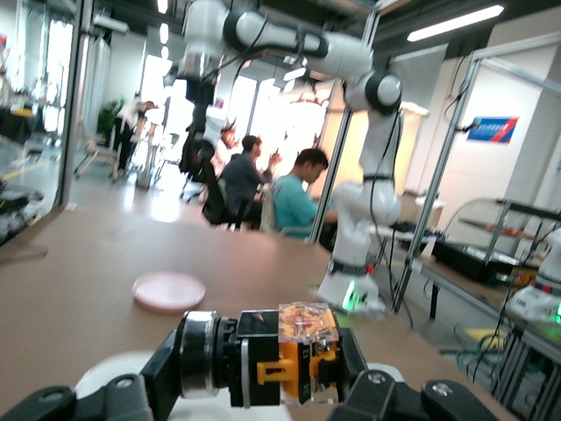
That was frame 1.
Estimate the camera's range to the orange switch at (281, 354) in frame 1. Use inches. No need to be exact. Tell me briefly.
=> Roughly 5 in from the viewpoint.
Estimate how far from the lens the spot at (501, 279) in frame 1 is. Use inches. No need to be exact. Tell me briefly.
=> The camera is 69 in from the spot at (501, 279) in frame 1.
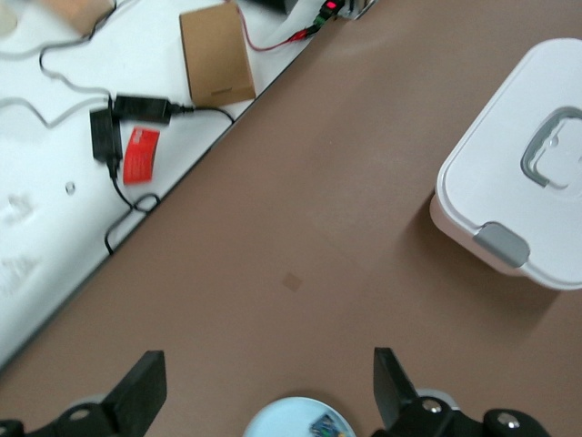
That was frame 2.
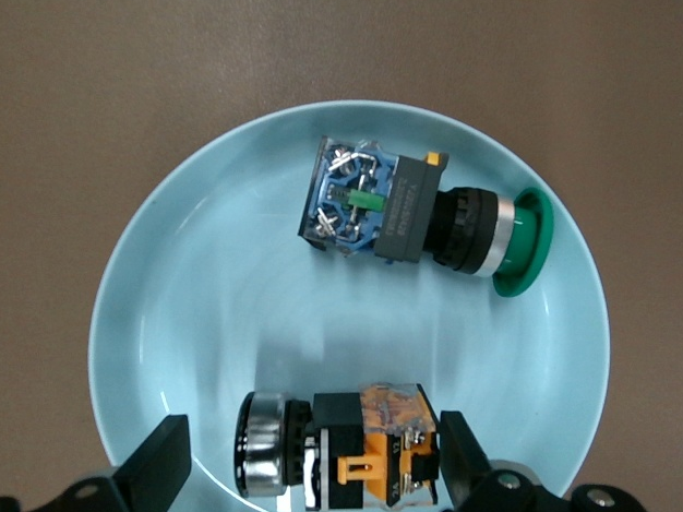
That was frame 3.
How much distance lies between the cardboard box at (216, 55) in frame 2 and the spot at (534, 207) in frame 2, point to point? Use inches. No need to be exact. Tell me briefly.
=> ~23 in
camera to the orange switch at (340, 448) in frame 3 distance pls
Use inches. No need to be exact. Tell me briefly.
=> About 5 in.
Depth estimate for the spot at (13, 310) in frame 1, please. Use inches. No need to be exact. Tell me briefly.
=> 28 in or so.
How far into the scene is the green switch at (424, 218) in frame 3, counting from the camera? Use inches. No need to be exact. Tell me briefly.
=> Its depth is about 5 in.
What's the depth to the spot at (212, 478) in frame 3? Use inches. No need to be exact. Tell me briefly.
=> The depth is 7 in.
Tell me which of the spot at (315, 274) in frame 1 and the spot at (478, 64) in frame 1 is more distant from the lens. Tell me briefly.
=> That would be the spot at (478, 64) in frame 1.
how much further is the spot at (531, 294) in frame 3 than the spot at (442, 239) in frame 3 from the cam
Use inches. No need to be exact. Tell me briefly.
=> Depth difference is 1 in.
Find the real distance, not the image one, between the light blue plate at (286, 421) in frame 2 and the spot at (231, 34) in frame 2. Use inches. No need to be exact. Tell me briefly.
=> About 27 in apart.
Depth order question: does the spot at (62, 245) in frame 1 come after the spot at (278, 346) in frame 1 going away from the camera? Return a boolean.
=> true
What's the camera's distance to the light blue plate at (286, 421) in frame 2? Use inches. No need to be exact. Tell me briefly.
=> Roughly 22 in from the viewpoint.
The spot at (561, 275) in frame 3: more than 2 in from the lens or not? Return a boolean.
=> true
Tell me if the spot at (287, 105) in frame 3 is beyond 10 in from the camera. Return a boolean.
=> false
